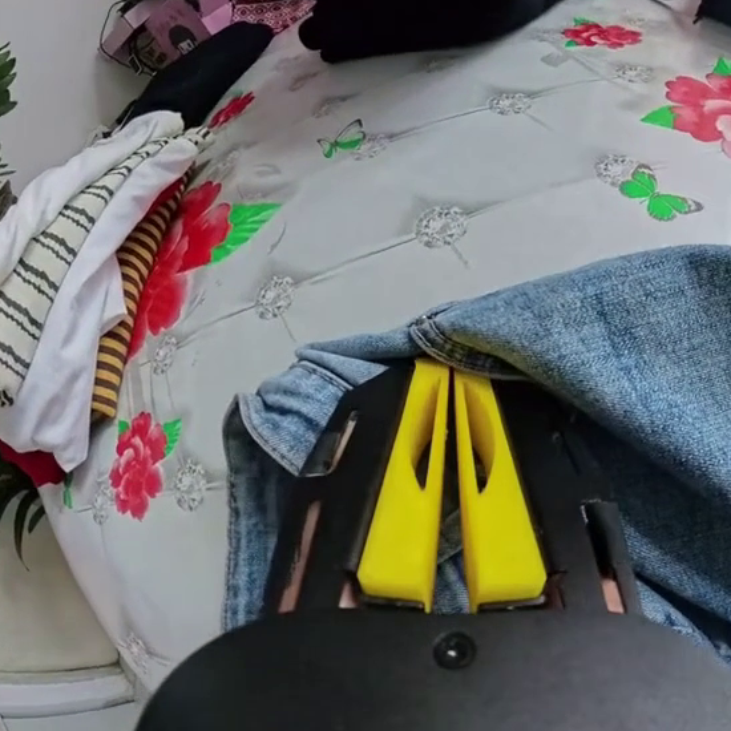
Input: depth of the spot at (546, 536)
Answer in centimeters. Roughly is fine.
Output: I'd say 6 cm.
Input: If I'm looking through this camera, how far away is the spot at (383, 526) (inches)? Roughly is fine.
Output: About 3 in from the camera.
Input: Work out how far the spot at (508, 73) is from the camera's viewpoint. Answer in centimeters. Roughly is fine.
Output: Depth: 27 cm.
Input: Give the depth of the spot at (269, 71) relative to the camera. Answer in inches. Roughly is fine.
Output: 20 in.
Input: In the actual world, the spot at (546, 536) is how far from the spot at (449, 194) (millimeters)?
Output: Approximately 234 mm.
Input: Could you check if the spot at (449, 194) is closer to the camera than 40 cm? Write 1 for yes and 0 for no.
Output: 1
